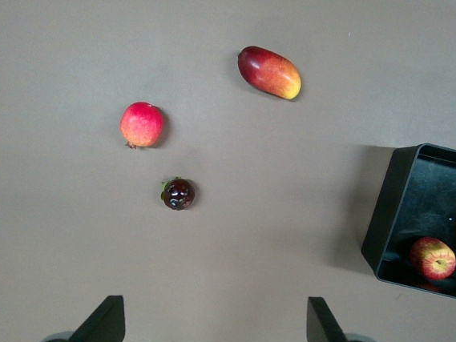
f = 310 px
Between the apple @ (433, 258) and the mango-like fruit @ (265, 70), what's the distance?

approximately 45.1cm

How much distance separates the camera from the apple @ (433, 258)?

approximately 56.1cm

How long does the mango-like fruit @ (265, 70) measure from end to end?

approximately 11.9cm

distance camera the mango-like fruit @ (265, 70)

approximately 52.0cm

